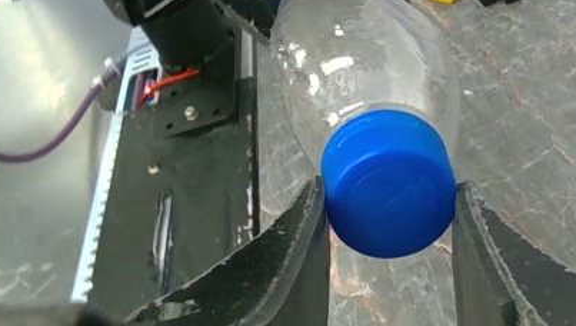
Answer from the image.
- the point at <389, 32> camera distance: 17 cm.
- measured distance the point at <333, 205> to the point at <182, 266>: 31 cm.
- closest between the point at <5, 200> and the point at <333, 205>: The point at <333, 205>.
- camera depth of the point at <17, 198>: 54 cm.
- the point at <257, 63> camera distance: 54 cm.
